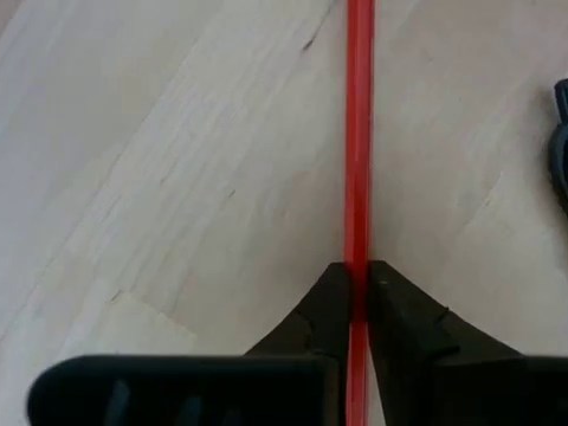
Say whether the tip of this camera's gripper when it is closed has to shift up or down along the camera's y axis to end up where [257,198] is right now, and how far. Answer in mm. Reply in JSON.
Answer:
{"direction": "up", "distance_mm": 24}

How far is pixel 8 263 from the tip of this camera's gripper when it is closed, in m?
0.09

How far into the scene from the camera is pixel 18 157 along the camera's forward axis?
109mm

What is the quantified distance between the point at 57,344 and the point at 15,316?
0.045 ft

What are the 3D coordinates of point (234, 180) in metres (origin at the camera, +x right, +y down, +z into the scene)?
(-0.013, -0.009, 0.104)

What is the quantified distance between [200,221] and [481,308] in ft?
0.26

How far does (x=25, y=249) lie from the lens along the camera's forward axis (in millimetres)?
110

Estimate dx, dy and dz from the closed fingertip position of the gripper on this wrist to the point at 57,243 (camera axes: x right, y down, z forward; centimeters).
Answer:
(-8.0, -1.2, 0.1)

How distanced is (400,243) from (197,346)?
0.06 metres

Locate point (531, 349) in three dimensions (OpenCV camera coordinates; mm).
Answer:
(68, 37, 98)

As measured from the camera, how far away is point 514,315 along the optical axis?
0.323 feet

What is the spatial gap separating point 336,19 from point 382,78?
0.064ft

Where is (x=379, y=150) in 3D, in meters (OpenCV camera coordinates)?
(0.025, -0.016, 0.100)

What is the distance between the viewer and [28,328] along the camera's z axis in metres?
0.11

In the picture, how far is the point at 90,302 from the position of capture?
10.9cm

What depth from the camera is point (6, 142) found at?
10.9 cm

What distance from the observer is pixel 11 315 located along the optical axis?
0.11 metres

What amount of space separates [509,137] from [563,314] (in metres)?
0.05

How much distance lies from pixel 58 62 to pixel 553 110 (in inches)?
5.21

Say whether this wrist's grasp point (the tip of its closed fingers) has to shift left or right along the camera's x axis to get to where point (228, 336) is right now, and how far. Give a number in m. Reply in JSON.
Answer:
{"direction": "left", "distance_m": 0.034}

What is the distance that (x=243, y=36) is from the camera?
0.10m

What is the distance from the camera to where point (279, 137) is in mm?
102
